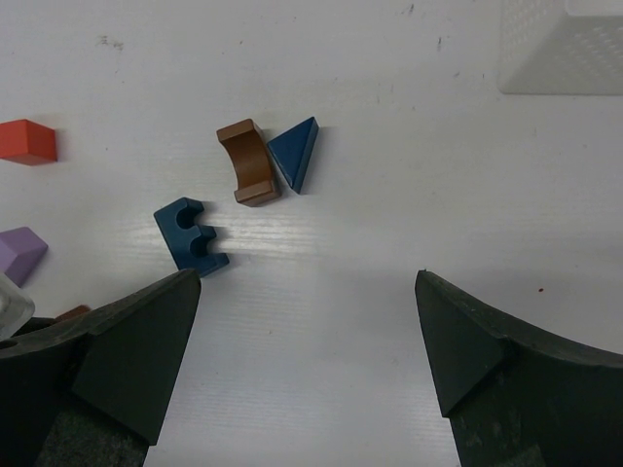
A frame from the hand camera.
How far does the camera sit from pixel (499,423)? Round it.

0.08 m

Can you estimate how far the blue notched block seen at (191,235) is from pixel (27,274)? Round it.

0.17 m

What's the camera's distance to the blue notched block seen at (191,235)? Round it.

0.29 m

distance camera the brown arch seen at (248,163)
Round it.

0.30 m

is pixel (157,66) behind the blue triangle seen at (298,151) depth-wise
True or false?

true

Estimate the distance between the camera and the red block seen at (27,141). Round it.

0.31 m

